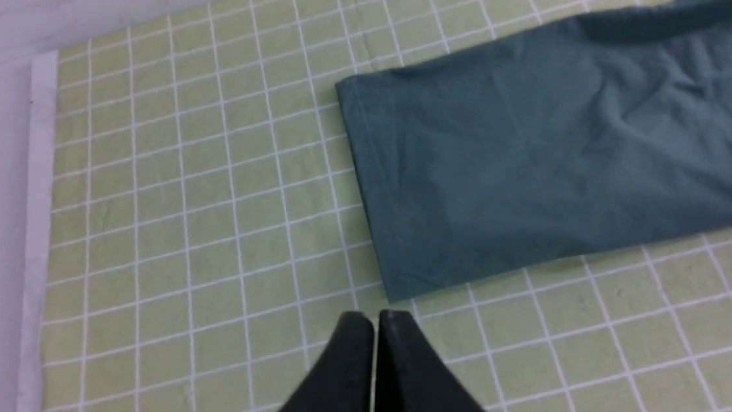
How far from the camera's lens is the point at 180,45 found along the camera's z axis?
665 mm

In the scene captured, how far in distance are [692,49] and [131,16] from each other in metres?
0.60

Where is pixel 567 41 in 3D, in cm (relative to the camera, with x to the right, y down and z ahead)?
(19.6, -16.0, 57.8)

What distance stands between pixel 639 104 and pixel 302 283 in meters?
0.33

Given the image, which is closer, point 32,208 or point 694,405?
point 694,405

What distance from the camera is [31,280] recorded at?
553 millimetres

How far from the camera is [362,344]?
9.9 cm

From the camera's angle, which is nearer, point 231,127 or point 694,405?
point 694,405

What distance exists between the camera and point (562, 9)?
1.993 feet

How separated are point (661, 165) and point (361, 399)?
18.66 inches

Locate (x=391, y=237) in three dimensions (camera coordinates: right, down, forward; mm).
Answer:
(22, 28, 518)

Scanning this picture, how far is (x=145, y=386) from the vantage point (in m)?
0.49

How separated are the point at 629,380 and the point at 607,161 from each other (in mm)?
178

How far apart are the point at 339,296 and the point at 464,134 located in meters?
0.19

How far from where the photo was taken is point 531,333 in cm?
46.6

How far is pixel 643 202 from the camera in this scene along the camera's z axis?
48.6 cm

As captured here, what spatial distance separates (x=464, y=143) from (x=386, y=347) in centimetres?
46.4

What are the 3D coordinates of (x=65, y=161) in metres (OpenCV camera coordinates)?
(-0.312, -0.046, 0.614)

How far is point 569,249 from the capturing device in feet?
1.59

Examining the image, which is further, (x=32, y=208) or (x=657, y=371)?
(x=32, y=208)

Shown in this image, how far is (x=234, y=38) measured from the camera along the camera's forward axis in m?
0.66
